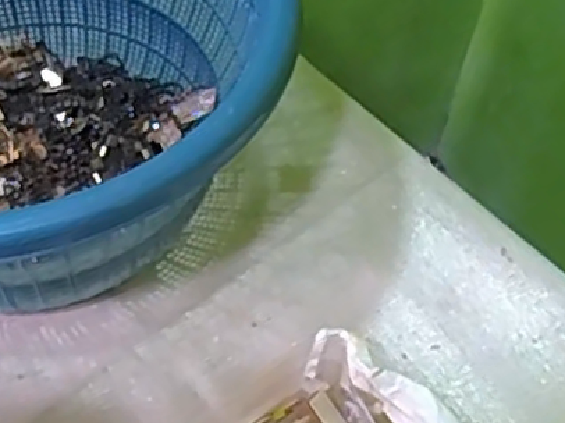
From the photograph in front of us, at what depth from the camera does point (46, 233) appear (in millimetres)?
421

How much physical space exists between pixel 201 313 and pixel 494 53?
997 millimetres

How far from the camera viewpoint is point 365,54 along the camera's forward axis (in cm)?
148.8

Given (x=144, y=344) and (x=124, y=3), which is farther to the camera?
(x=124, y=3)

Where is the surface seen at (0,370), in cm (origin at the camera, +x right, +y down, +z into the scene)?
(-19.7, 11.1, 57.6)

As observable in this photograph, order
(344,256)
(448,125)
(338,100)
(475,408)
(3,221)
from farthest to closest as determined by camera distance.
(448,125) → (338,100) → (344,256) → (475,408) → (3,221)

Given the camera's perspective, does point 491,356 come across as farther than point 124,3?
No

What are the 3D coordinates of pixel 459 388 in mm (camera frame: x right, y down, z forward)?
(122, 123, 594)

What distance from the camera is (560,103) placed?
1.33m

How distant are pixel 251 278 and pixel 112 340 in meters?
0.11

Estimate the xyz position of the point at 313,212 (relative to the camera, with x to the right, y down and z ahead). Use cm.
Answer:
(2.4, 0.1, 67.7)

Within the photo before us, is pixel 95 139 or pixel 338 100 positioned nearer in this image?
pixel 95 139

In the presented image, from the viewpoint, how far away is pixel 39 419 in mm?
555

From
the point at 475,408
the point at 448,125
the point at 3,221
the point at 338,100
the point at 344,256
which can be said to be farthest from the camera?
the point at 448,125

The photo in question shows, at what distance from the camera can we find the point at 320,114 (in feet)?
2.43

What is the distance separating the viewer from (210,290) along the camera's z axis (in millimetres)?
627

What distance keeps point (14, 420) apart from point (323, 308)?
0.759 feet

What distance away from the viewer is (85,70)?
72.6 centimetres

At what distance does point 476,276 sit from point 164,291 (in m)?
0.24

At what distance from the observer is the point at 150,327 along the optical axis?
60.6 cm

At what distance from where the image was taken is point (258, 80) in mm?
483

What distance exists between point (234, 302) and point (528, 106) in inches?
36.19

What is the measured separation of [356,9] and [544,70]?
31.0 cm
